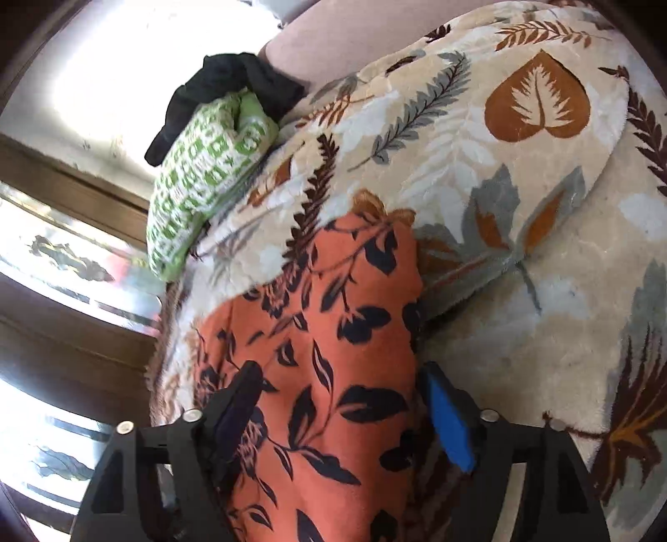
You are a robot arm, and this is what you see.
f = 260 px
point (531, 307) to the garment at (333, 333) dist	10.7 cm
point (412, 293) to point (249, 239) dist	31.4 cm
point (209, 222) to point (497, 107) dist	59.5 cm
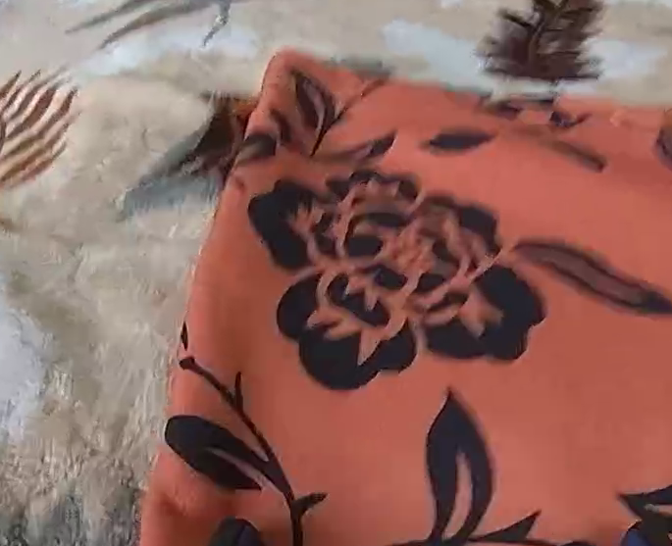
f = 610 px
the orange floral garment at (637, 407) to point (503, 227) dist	6.2 cm
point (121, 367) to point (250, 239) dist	5.3 cm
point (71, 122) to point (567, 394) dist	23.7 cm
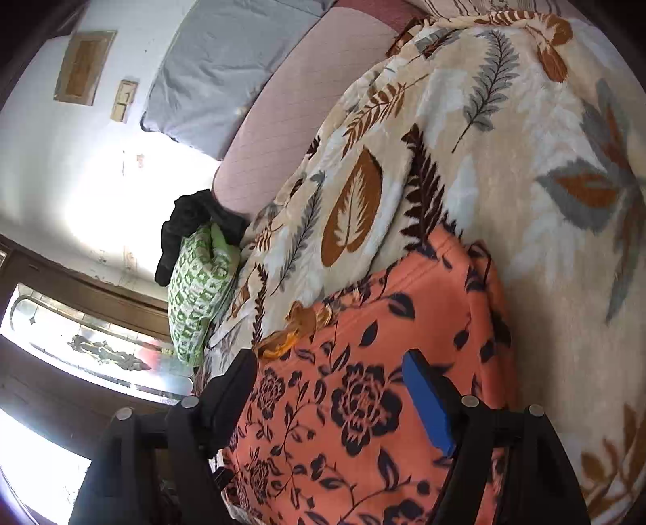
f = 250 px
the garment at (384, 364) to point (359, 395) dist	3.5 cm
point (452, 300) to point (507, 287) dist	4.1 cm
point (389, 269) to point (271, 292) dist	31.6 cm
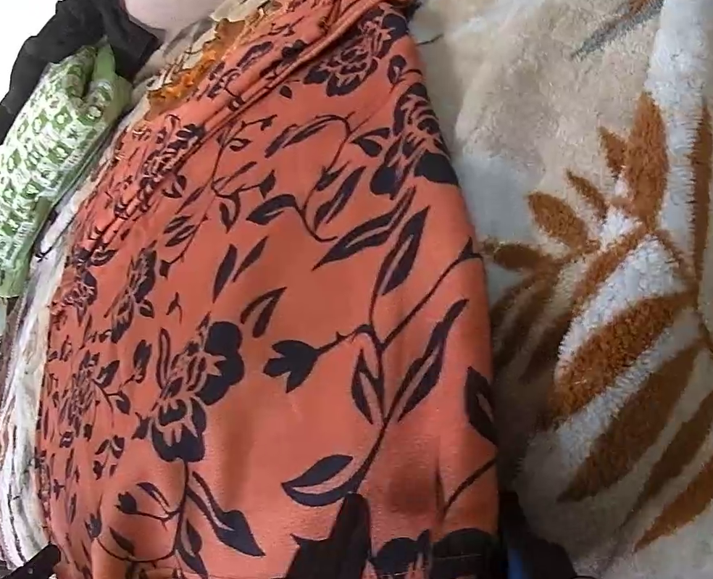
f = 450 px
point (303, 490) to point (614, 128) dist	16.3 cm
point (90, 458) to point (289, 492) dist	20.1 cm
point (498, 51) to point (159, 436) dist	23.3 cm
